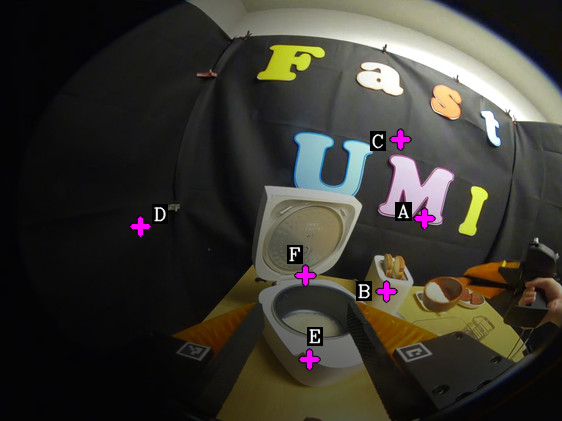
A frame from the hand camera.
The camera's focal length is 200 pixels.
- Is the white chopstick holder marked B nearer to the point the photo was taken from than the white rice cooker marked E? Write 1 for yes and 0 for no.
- 0
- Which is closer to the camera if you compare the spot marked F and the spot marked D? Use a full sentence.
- Weighing the spot marked F against the spot marked D for camera distance, the nearer is the spot marked F.
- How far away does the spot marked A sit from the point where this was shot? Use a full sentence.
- The distance from the camera to the spot marked A is 73.1 centimetres.
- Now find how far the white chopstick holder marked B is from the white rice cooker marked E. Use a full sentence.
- The straight-line distance between the white rice cooker marked E and the white chopstick holder marked B is 40.5 centimetres.
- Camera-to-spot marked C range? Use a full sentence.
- The scene depth at the spot marked C is 69.3 centimetres.
